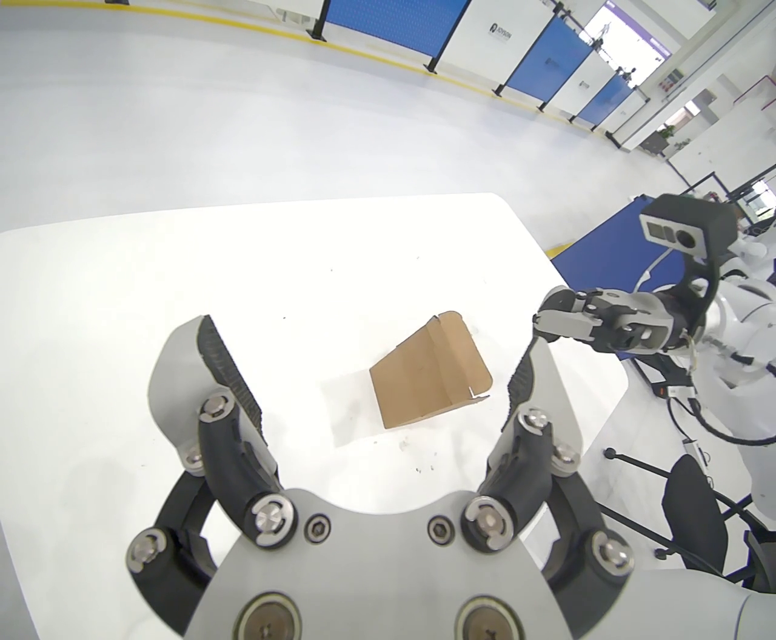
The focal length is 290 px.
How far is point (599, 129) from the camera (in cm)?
576.2
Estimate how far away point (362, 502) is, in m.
0.313
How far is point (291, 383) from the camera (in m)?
0.338
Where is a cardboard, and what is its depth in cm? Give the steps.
Position in the image: (438, 372)
Edges: (415, 332), (441, 413)
Apparent span = sqrt((441 - 415)**2 + (413 - 332)**2) = 85 px
Actual span ~ 8.1 cm
Depth = focal length * actual span / apparent span = 290 * 8.1 / 85 = 27.6 cm
